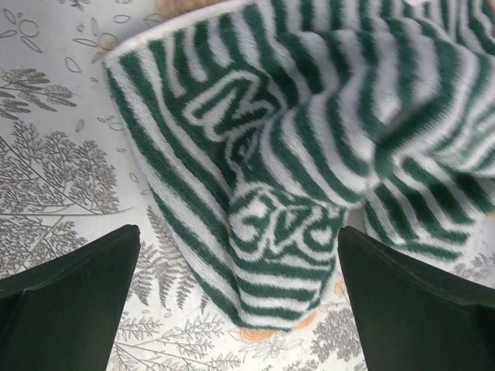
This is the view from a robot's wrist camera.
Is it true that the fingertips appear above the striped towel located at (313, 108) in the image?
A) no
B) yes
A)
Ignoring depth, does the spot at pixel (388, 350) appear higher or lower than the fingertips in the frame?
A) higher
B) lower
B)
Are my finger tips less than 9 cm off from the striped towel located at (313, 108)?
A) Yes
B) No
A)
